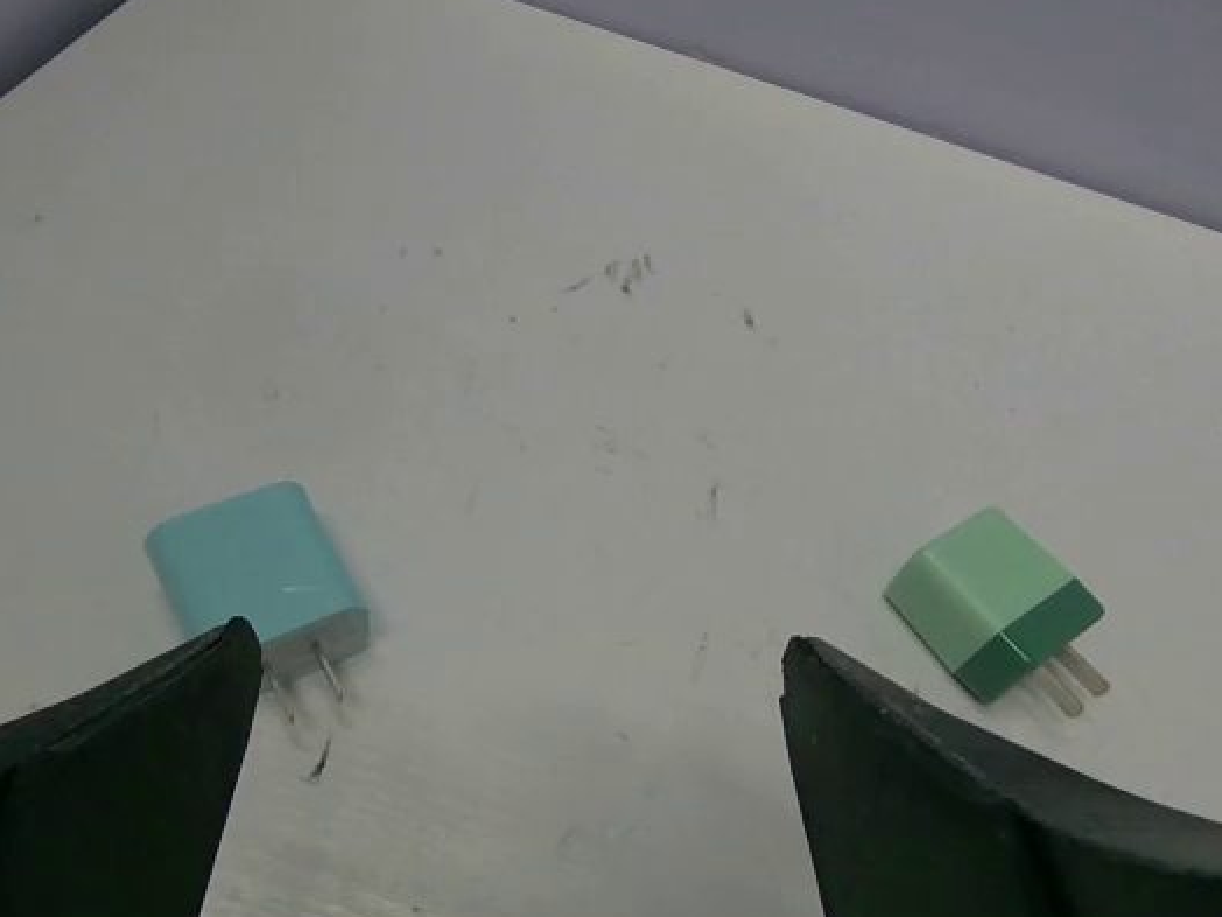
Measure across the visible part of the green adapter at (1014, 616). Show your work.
Actual size: about 4.5 cm
Endpoints: (956, 676), (1064, 567)
Size in the image = sqrt((1064 - 956)^2 + (676 - 567)^2) = 153 px
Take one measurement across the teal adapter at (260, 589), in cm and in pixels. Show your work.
Actual size: about 4.8 cm
Endpoints: (222, 503), (300, 677)
Size in the image = sqrt((300 - 222)^2 + (677 - 503)^2) = 191 px
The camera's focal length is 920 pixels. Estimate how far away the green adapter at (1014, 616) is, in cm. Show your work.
Depth = focal length * actual size / size in the image = 920 * 4.5 / 153 = 27.1 cm
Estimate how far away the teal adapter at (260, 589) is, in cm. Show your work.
Depth = focal length * actual size / size in the image = 920 * 4.8 / 191 = 23.1 cm
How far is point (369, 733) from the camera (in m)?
0.229
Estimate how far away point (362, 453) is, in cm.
27.8
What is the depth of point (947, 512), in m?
0.306
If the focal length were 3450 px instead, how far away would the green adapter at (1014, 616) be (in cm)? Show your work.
Depth = focal length * actual size / size in the image = 3450 * 4.5 / 153 = 101.5 cm
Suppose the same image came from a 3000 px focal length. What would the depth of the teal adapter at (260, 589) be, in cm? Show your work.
Depth = focal length * actual size / size in the image = 3000 * 4.8 / 191 = 75.4 cm
